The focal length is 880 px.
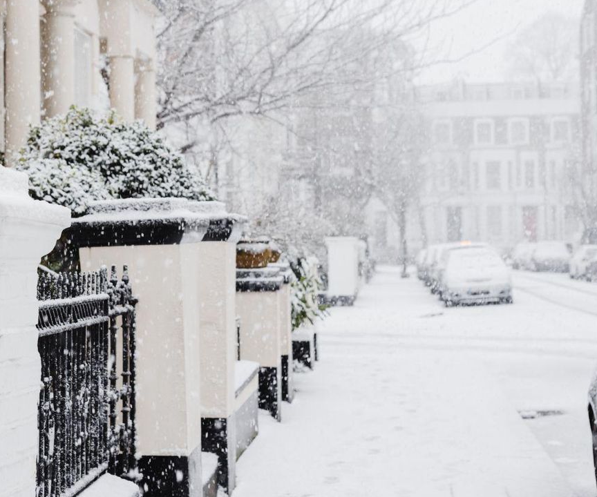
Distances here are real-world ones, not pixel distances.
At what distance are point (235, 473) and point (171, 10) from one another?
894 centimetres

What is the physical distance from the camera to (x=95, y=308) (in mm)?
4079

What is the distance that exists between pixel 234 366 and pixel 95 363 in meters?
1.92

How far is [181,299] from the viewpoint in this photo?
4.61 m

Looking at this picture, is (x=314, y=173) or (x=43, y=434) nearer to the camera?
(x=43, y=434)

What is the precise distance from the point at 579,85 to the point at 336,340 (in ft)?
166

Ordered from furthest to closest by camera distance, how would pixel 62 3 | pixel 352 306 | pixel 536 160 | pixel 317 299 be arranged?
pixel 536 160 > pixel 352 306 > pixel 317 299 > pixel 62 3

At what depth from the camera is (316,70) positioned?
41.0 feet

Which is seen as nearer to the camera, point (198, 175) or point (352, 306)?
point (198, 175)

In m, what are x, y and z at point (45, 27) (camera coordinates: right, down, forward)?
(-3.07, -2.69, 10.62)

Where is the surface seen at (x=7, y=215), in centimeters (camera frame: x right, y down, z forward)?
(-80, -9, 240)

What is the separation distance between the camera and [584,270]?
32.9 m

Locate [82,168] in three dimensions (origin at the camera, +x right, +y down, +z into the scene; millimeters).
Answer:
(-1454, -542, 5892)

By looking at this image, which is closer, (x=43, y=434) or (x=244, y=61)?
(x=43, y=434)

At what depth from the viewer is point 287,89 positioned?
1225 centimetres

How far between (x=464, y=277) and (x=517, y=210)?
41487mm

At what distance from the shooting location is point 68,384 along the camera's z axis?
376cm

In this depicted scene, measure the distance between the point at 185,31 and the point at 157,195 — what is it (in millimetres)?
8321

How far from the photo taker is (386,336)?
15142 mm

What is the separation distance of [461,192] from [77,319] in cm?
5186

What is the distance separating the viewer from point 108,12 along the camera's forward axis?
12.1 metres

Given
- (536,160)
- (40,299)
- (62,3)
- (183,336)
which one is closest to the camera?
(40,299)

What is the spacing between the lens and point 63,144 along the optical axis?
6230 mm
